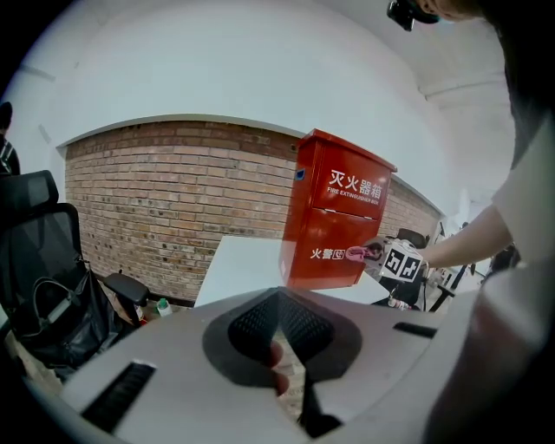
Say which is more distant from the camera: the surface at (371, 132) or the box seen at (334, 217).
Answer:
That would be the surface at (371, 132).
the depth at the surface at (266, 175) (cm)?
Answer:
Looks like 79.8 centimetres.
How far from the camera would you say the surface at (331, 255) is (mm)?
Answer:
Looks like 426 millimetres.
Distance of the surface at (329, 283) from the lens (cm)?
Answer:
Approximately 46.6 centimetres.
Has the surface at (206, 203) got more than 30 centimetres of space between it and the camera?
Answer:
Yes
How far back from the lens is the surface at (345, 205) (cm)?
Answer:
I'd estimate 38.6 centimetres.
